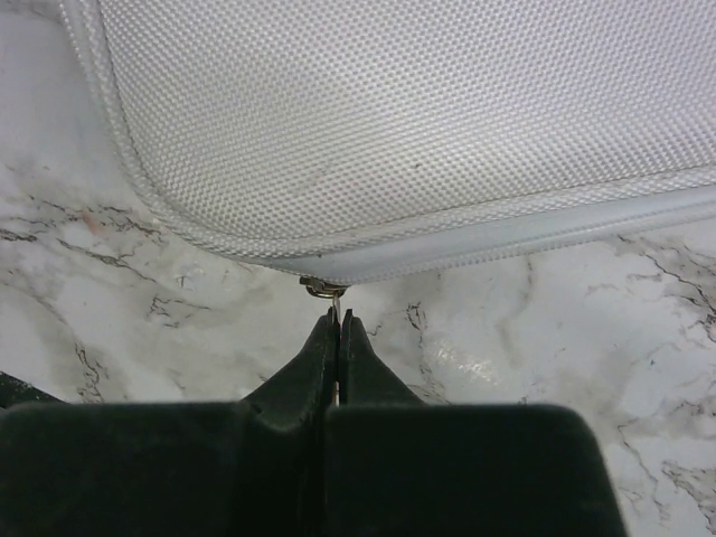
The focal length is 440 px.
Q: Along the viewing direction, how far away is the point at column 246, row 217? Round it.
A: Maybe 9 cm.
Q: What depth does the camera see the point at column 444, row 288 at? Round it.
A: Its depth is about 20 cm.
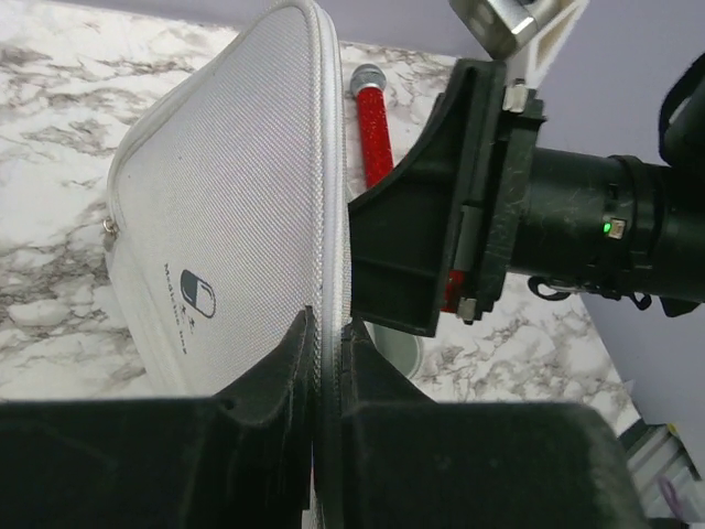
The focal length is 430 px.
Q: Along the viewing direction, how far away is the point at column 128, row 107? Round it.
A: Maybe 45 cm.
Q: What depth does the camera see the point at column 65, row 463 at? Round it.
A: Its depth is about 3 cm.
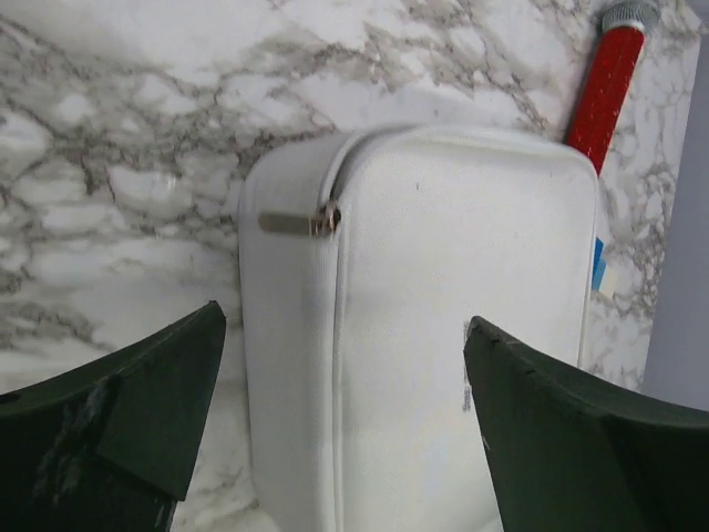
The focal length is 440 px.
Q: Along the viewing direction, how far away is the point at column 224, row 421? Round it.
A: Maybe 26 cm.
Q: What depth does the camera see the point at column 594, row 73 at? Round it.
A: Its depth is about 43 cm.
